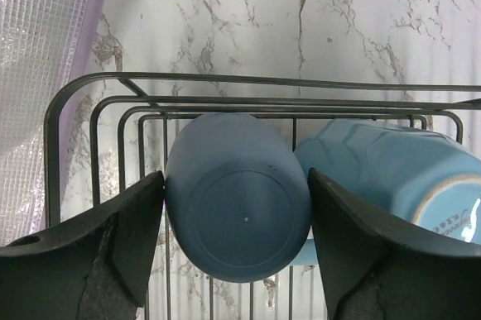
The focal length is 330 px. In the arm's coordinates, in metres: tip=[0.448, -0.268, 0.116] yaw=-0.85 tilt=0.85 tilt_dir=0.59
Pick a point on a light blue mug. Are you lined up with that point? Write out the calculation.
Light blue mug: at (413, 173)
Going straight down, the gripper lands at: (235, 179)
Gap right in the picture ≈ 0.067 m
Gap up in the picture ≈ 0.005 m
Picture right, in the arm's axes = (cos(yaw), sin(yaw)) = (cos(-0.85), sin(-0.85)) = (0.660, -0.751)
Picture up, in the arm's axes = (-sin(yaw), cos(yaw)) = (0.751, 0.660)
Move = gap right × picture right + gap up × picture up = 0.067 × (0.660, -0.751) + 0.005 × (0.751, 0.660) = (0.048, -0.047) m
Target = tip + move = (0.448, -0.268) + (0.048, -0.047) = (0.496, -0.315) m
Length of the move = √(0.048² + (-0.047)²) = 0.067 m
Lined up (within 0.02 m)? 0.067 ≥ 0.02, so no
